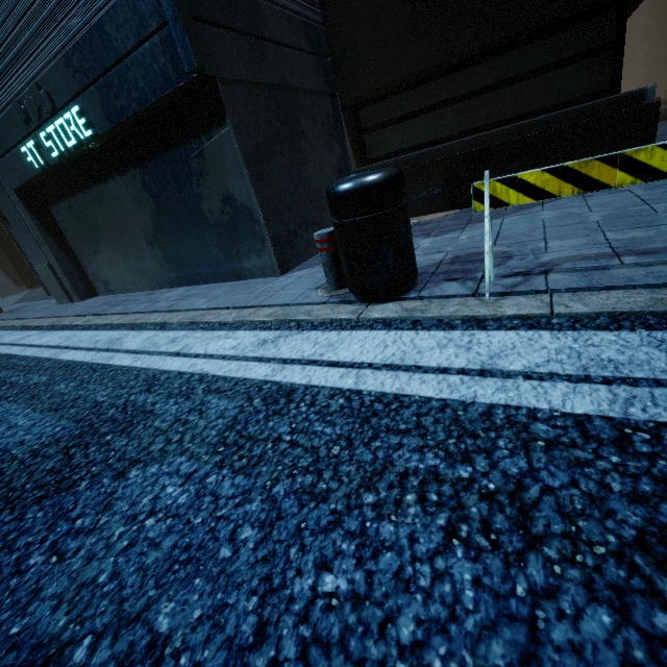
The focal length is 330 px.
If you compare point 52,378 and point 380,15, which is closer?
point 52,378

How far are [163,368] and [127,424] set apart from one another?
0.72 m

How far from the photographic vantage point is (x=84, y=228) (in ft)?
19.4

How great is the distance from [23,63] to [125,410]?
5212 millimetres

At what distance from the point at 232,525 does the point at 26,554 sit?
869 millimetres

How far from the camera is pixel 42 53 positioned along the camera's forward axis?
4.07 m

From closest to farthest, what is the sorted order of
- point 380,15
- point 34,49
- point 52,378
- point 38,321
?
point 52,378 < point 34,49 < point 380,15 < point 38,321

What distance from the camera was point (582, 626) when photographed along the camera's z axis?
732 mm

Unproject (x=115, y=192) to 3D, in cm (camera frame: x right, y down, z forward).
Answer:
(-331, -214, 506)

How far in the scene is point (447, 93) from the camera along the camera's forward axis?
5234mm

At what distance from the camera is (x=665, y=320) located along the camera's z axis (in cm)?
165

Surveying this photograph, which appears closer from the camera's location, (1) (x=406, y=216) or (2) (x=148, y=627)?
(2) (x=148, y=627)

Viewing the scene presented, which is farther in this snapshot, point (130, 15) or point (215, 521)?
point (130, 15)

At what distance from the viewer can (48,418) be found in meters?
2.36

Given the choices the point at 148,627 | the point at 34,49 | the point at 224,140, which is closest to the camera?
the point at 148,627

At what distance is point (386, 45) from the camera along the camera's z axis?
4895 mm

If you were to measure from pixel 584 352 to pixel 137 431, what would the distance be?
237 cm

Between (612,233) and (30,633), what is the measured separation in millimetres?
3992

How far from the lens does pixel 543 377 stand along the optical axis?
147 centimetres

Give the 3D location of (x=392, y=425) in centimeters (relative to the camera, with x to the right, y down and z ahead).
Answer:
(25, 40, 144)

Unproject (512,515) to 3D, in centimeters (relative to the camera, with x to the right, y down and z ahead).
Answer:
(53, 53, 98)

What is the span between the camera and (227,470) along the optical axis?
56.9 inches

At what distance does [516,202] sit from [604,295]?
30.0 inches
